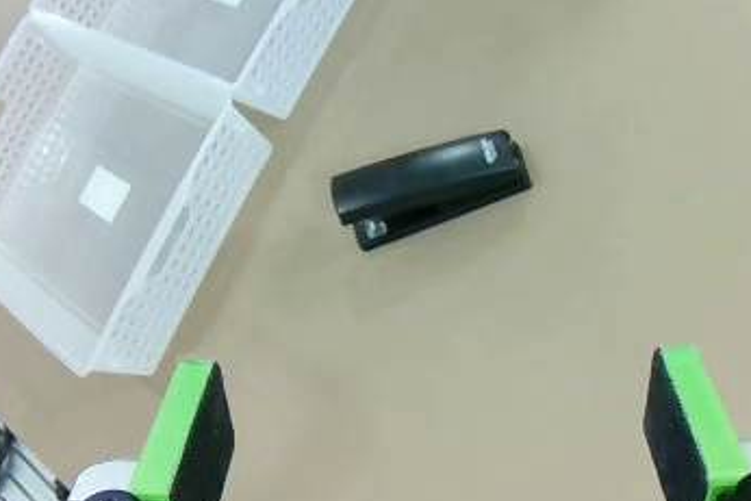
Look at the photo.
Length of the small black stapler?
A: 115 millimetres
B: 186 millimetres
A
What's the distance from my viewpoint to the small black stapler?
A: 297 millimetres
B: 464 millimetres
B
